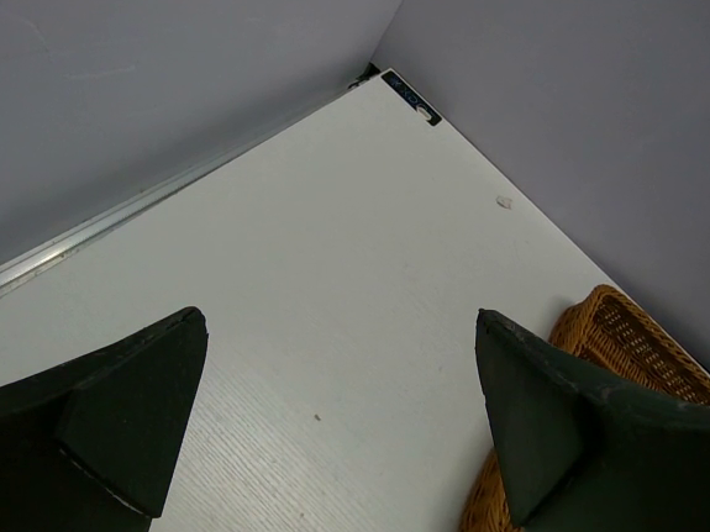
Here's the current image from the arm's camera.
From the camera's point of view, is the point at column 316, row 227 more than 49in away?
No.
Between the point at column 419, row 40 and the point at column 332, row 512, which is further from where the shot was taken? Use a full sentence.
Comparing the point at column 332, row 512 with the point at column 419, row 40, the object at greater depth is the point at column 419, row 40.
Given the point at column 647, row 205 and the point at column 94, row 36, return the one closer to the camera. Use a full sentence.
Looking at the point at column 647, row 205 and the point at column 94, row 36, what sits nearer the lens is the point at column 94, row 36.
Depth to the point at column 26, row 459, please. Roughly is fine. Use a full sentence.
Relative to the camera, the point at column 26, row 459 sits at a depth of 3in.
Say the depth of the point at column 462, row 161. Roughly is fine. Use a full sentence.
Measured from the camera, the point at column 462, row 161 is 28in away.
